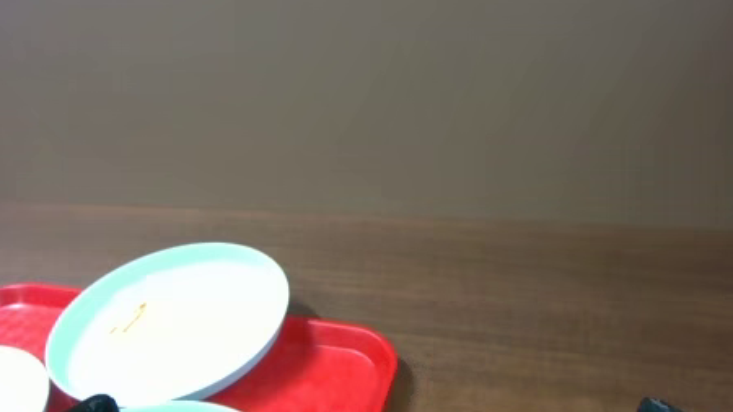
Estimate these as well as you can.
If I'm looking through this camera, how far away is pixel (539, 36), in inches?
Maybe 20.8in.
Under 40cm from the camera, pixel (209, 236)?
no
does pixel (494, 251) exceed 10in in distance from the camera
yes
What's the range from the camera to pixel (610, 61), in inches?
Looks like 20.5in.
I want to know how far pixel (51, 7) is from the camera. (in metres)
Approximately 0.631m.
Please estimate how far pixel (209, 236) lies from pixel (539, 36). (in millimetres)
419mm
